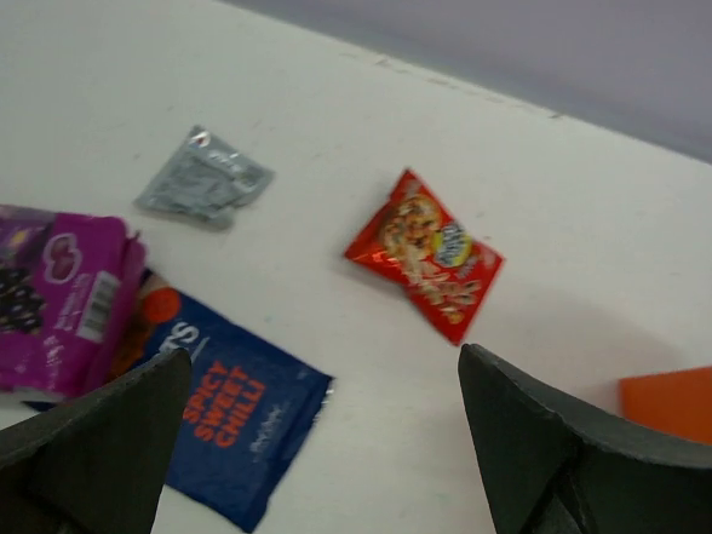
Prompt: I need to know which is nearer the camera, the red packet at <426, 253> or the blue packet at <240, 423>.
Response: the blue packet

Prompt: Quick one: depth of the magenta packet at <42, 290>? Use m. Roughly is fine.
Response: about 0.31 meters

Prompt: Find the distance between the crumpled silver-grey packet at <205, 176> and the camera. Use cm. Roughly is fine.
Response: about 44 centimeters

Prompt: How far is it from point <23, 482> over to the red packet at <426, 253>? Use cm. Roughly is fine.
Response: about 39 centimeters

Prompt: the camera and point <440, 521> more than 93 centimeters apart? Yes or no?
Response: no

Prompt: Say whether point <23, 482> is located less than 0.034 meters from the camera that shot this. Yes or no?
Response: no

